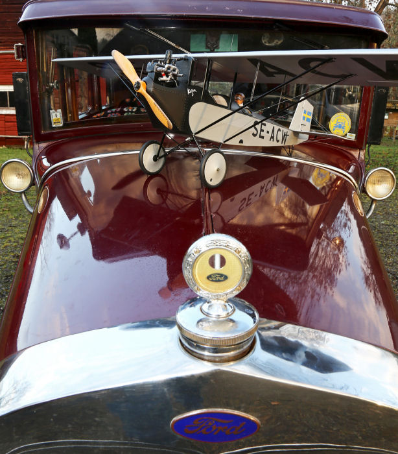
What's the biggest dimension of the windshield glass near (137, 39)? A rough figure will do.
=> 1.0 metres
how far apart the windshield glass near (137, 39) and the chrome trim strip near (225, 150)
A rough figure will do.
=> 0.4 metres
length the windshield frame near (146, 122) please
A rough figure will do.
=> 1.1 metres
